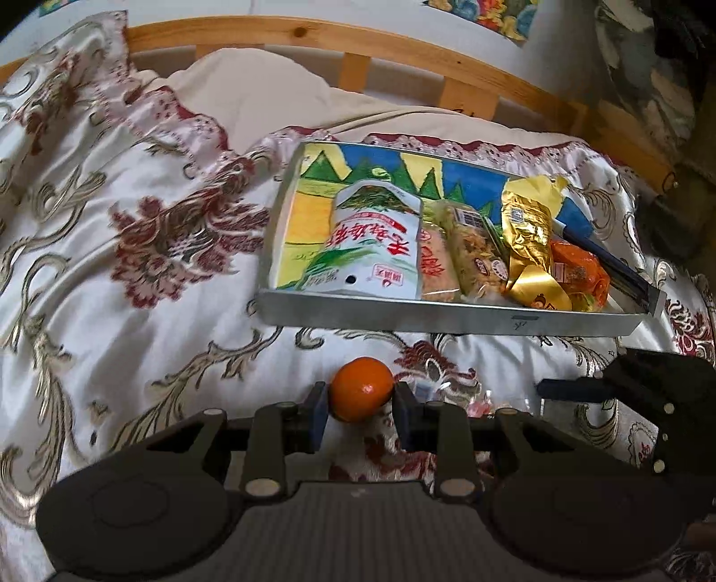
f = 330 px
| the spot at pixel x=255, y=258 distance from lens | 24.8 centimeters |
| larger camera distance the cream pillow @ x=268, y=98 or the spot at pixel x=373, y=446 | the cream pillow @ x=268, y=98 |
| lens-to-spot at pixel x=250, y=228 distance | 27.0 centimeters |
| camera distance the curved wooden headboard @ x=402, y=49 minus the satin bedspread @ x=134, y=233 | 25.2 centimeters |
